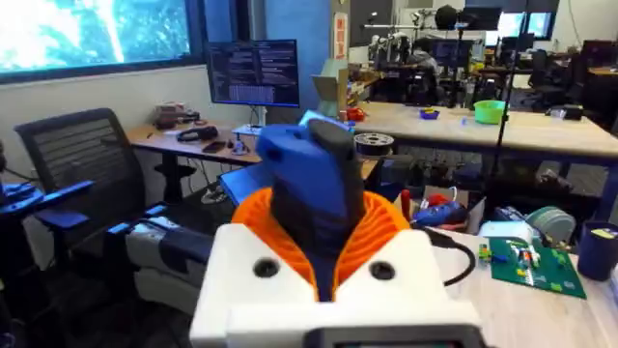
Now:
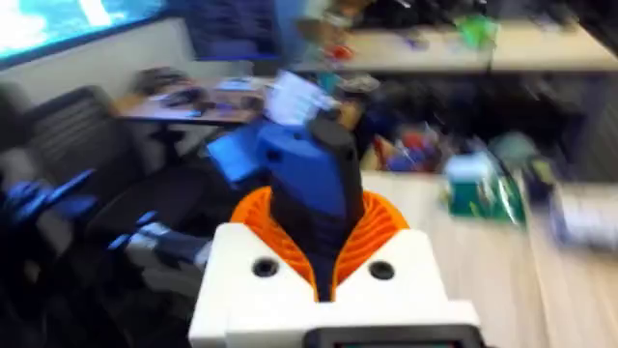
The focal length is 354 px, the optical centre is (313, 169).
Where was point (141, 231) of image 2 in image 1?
[147, 222]
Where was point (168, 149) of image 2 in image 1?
[175, 184]
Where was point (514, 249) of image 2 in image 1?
[575, 321]
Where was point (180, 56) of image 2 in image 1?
[199, 100]
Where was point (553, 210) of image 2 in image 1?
[616, 283]
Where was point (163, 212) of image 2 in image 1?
hidden
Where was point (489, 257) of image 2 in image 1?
[546, 326]
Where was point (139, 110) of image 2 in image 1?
[152, 141]
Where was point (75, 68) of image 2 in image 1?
[101, 92]
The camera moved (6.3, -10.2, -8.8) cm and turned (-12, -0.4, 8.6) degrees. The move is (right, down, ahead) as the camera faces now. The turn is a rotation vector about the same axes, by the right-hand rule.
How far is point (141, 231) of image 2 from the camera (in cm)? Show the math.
In image 1: (147, 222)
Lens distortion: small
Corrected for the turn = (147, 222) rotated by (12, 0.4, -8.6) degrees = (157, 171)
Disparity in y = 171 - 231 = -60 px
Pixels from centre = 171 - 169 = 2 px
Depth = (focal length · move down - pixels from centre · move ahead) / disparity = (354 · (-10.2) - 2 · (-8.8)) / (-60) = (-3610.8 - (-17.6)) / (-60) = -3593.2 / (-60) = 59.9 cm
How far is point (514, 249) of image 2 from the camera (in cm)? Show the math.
In image 1: (575, 321)
Lens distortion: small
Corrected for the turn = (575, 321) rotated by (12, 0.4, -8.6) degrees = (578, 202)
Disparity in x = 578 - 514 = 64 px
Pixels from centre = 578 - 313 = 265 px
Depth = (focal length · move right - pixels from centre · move ahead) / disparity = (354 · 6.3 - 265 · (-8.8)) / 64 = (2230.2 - (-2332)) / 64 = 4562.2 / 64 = 71.3 cm
